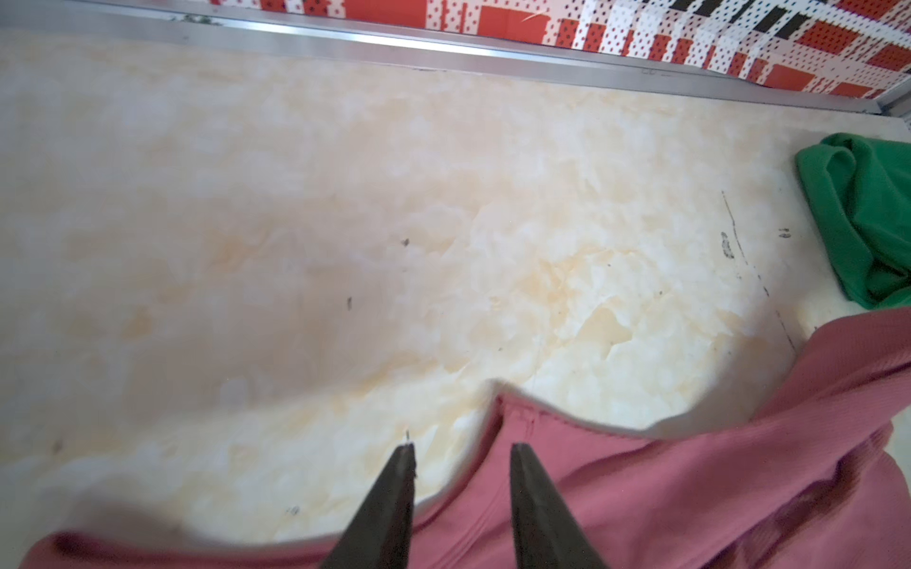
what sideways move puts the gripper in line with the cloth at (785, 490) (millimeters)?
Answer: Right 182 millimeters.
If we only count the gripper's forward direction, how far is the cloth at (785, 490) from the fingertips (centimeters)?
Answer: Approx. 4.6 centimeters.
